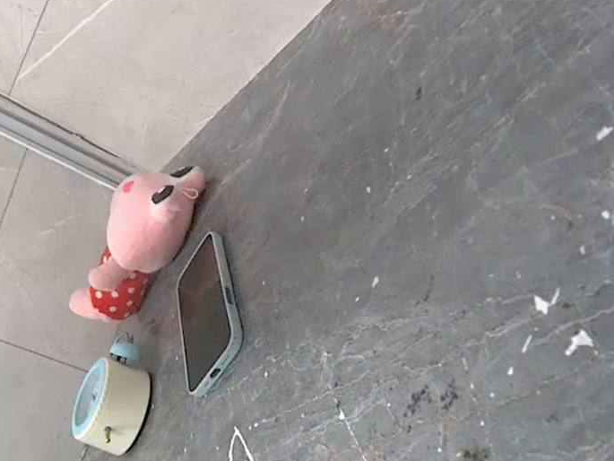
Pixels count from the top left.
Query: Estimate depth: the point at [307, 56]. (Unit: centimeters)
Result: It's 58.5 centimetres away.
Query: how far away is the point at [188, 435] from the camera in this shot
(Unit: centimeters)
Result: Approximately 49.0 centimetres.
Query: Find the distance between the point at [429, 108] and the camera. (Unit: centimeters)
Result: 40.4 centimetres, roughly.
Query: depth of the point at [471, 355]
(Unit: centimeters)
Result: The camera is 30.0 centimetres from the point at [471, 355].
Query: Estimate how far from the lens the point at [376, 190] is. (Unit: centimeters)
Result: 41.2 centimetres from the camera.
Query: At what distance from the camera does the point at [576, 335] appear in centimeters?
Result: Somewhere near 26.5 centimetres.
